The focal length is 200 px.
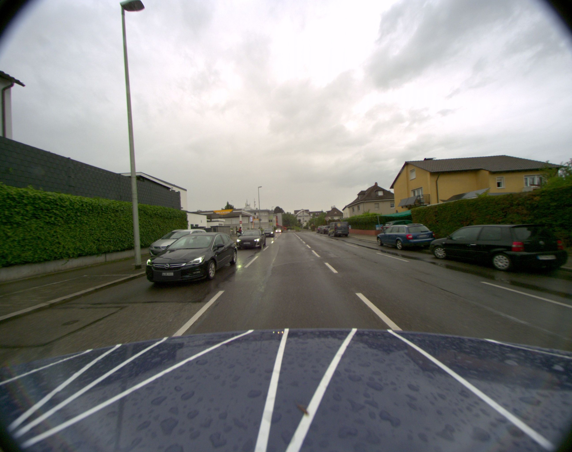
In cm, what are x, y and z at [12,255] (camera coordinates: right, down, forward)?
(-853, 83, 623)

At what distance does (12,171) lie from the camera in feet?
22.5

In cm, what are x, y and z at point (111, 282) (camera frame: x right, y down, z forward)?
(-561, 173, 643)

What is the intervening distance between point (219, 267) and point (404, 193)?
29487 mm

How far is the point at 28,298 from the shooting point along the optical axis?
5.01m

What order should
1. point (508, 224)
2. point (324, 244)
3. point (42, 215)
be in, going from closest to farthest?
1. point (42, 215)
2. point (508, 224)
3. point (324, 244)

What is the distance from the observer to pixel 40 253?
6.99 metres

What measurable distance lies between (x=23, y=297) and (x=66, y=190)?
5418mm

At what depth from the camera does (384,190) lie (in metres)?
42.7

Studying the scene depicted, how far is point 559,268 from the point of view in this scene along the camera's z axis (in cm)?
557

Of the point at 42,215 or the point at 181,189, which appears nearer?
the point at 42,215

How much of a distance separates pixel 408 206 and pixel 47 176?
103ft

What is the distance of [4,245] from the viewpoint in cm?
611

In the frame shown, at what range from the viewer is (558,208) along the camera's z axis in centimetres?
738

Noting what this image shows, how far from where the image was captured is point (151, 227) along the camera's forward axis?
41.2 feet

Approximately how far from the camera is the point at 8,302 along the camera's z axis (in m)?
4.81

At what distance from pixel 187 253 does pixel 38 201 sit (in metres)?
5.69

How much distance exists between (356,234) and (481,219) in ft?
60.2

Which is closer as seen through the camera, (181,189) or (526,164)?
(526,164)

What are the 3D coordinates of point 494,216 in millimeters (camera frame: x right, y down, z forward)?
(9971, -556, 9649)

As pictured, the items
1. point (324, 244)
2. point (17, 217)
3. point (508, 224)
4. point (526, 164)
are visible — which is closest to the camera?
point (17, 217)

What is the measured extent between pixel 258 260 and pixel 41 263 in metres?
7.89

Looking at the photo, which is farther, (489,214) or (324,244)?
(324,244)
